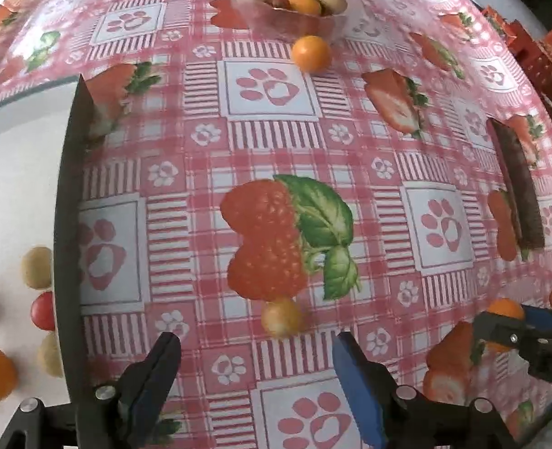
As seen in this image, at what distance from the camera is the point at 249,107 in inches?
7.75

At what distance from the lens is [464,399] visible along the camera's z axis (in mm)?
166

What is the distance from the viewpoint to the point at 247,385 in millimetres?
144

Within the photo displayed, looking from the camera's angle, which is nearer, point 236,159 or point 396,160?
point 236,159

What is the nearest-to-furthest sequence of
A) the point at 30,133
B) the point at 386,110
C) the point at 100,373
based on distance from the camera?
the point at 100,373, the point at 30,133, the point at 386,110

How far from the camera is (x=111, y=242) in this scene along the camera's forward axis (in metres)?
0.15

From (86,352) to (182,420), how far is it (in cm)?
7.2

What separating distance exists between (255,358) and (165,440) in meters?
0.08

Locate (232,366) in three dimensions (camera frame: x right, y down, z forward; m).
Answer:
(-0.025, 0.081, 0.146)

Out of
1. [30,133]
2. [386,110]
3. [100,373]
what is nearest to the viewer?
[100,373]

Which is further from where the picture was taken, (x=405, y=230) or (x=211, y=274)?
(x=405, y=230)

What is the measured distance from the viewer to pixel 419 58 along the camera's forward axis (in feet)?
0.90

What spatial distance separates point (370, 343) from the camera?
166 mm

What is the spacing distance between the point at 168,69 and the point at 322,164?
0.15 metres

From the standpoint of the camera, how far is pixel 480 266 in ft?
0.67

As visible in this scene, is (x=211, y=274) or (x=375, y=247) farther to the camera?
(x=375, y=247)

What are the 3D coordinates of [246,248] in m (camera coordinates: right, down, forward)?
(-0.017, 0.014, 0.167)

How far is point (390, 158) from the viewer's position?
0.21m

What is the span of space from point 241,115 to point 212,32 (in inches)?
4.40

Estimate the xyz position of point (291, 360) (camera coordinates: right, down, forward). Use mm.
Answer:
(10, 80, 153)

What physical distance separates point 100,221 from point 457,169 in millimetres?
300

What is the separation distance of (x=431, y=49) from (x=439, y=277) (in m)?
0.32

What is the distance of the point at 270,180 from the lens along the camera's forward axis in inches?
7.19
